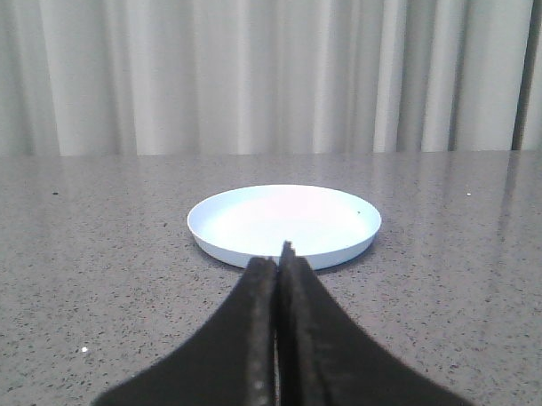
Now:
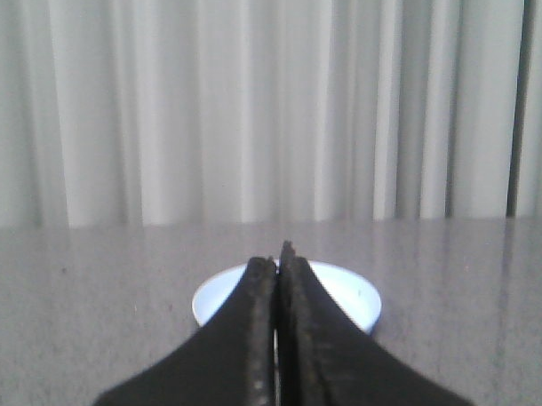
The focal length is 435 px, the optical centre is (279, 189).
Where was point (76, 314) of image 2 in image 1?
[68, 229]
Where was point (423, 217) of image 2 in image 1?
[425, 150]
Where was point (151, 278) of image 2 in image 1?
[145, 200]
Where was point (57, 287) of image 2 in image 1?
[48, 206]
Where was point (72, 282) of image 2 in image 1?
[64, 202]
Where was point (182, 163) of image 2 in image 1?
[176, 91]
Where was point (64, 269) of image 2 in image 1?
[56, 192]
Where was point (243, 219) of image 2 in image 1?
[240, 152]
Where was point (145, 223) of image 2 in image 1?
[139, 153]
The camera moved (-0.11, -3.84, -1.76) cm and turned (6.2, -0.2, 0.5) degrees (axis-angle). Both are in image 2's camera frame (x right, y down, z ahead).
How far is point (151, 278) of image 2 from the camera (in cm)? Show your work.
In image 1: (145, 200)
Lens distortion: small
Without the rotation = (145, 200) rotated by (-6.2, 0.2, -0.5) degrees = (146, 249)
Disparity in y = 249 - 278 = -29 px
Pixels from centre = 249 - 189 = 60 px
Depth = (focal length * move down - pixels from centre * move ahead) / disparity = (435 * (-3.84) - 60 * (-1.76)) / (-29) = (-1670.4 - (-105.6)) / (-29) = -1564.8 / (-29) = 54.0 cm
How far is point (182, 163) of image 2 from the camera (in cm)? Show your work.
In image 1: (176, 91)
Lens distortion: small
Without the rotation = (176, 91) rotated by (-6.2, 0.2, -0.5) degrees = (179, 140)
Disparity in y = 140 - 163 = -23 px
Pixels from centre = 140 - 189 = -49 px
Depth = (focal length * move down - pixels from centre * move ahead) / disparity = (435 * (-3.84) - (-49) * (-1.76)) / (-23) = (-1670.4 - 86.24) / (-23) = -1756.64 / (-23) = 76.4 cm
